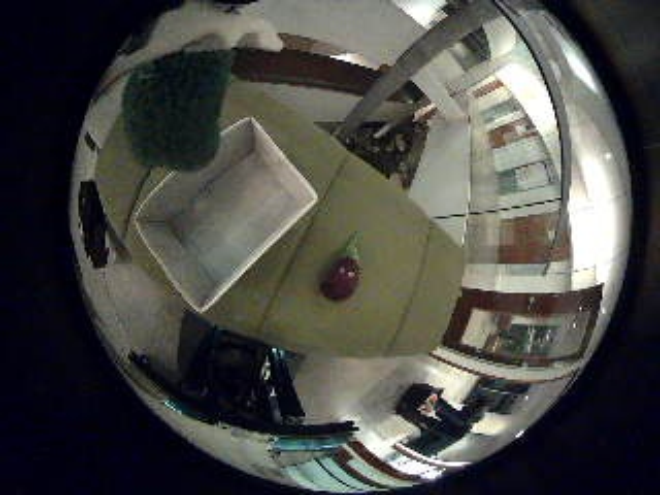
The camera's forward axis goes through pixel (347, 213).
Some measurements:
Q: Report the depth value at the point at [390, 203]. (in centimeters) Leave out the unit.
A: 64.4
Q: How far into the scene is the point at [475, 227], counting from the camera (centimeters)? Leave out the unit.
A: 192.0
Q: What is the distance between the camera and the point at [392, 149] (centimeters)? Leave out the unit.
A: 582.1
